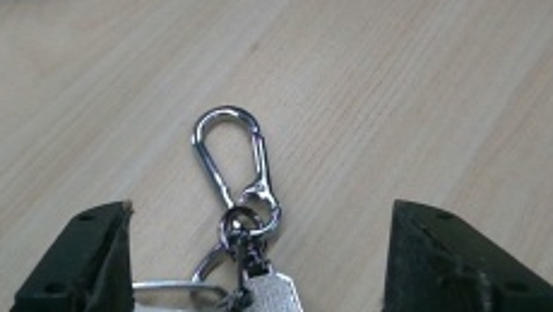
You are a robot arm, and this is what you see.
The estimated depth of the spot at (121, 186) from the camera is 16.1 centimeters.
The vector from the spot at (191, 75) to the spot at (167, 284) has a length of 7.3 centimeters.
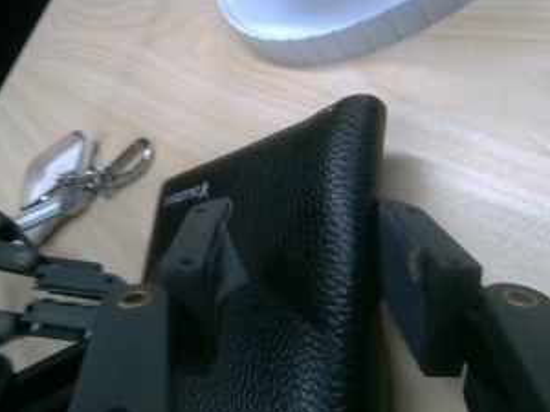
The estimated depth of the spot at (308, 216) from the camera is 12.0 centimeters.
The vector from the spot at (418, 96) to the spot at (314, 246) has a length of 6.5 centimeters.
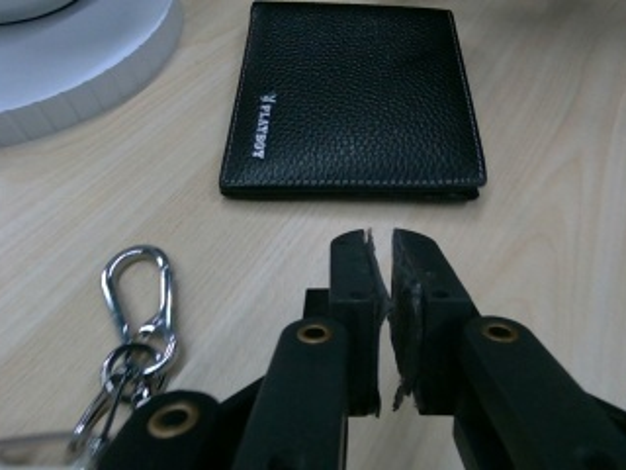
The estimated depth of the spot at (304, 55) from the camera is 18.8 centimeters.
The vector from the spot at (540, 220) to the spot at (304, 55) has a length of 12.2 centimeters.
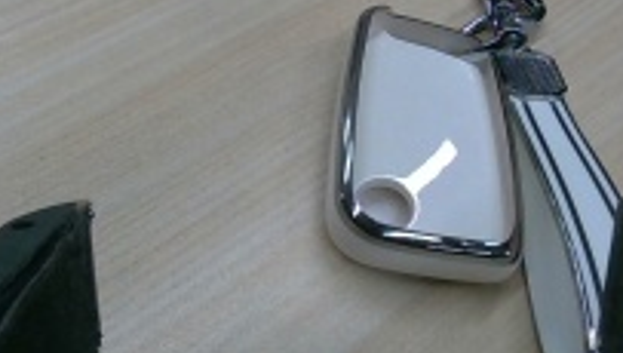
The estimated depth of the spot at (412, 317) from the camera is 13.7 centimeters.
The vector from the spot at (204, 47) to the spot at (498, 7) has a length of 8.1 centimeters.
